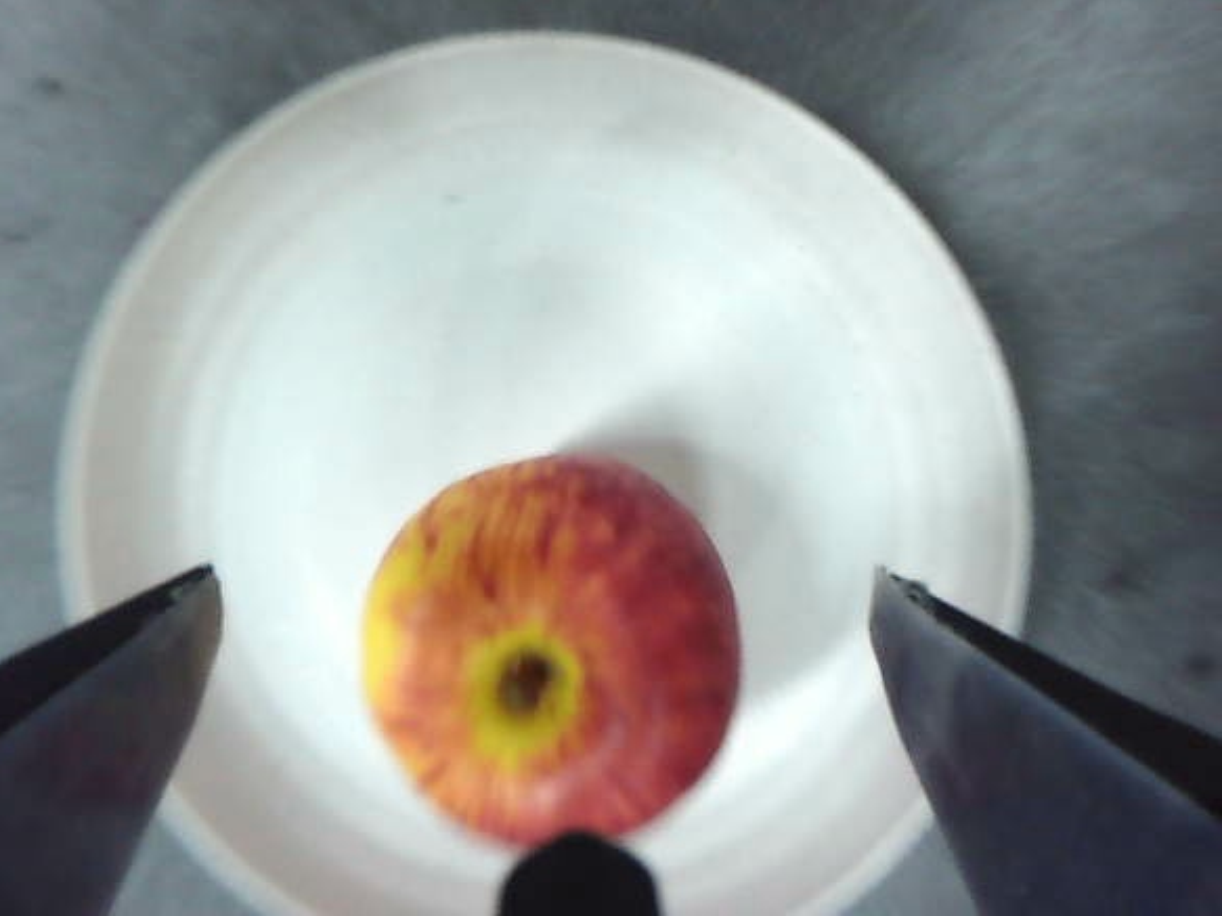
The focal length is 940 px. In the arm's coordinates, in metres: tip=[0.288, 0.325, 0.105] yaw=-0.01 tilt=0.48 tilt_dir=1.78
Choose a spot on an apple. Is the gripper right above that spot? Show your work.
Apple: at (554, 644)
Where the gripper would land: (581, 579)
Error right in the picture ≈ -0.005 m
Error up in the picture ≈ -0.011 m
Picture right, in the arm's axes = (cos(yaw), sin(yaw)) = (cos(-0.01), sin(-0.01)) = (1.000, -0.010)
Picture up, in the arm's axes = (-sin(yaw), cos(yaw)) = (0.010, 1.000)
Move = error right × picture right + error up × picture up = -0.005 × (1.000, -0.010) + (-0.011) × (0.010, 1.000) = (-0.005, -0.011) m
New position = tip + move = (0.288, 0.325) + (-0.005, -0.011) = (0.283, 0.314) m
Distance to move = √((-0.005)² + (-0.011)²) = 0.012 m
Lined up (within 0.02 m)? 0.012 < 0.02, so yes
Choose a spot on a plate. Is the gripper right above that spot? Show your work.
Plate: at (508, 225)
Where the gripper would land: (581, 579)
Error right in the picture ≈ -0.023 m
Error up in the picture ≈ 0.076 m
Picture right, in the arm's axes = (cos(yaw), sin(yaw)) = (cos(-0.01), sin(-0.01)) = (1.000, -0.010)
Picture up, in the arm's axes = (-sin(yaw), cos(yaw)) = (0.010, 1.000)
Move = error right × picture right + error up × picture up = -0.023 × (1.000, -0.010) + 0.076 × (0.010, 1.000) = (-0.022, 0.076) m
New position = tip + move = (0.288, 0.325) + (-0.022, 0.076) = (0.266, 0.401) m
Distance to move = √((-0.022)² + 0.076²) = 0.079 m
Lined up (within 0.02 m)? 0.079 ≥ 0.02, so no
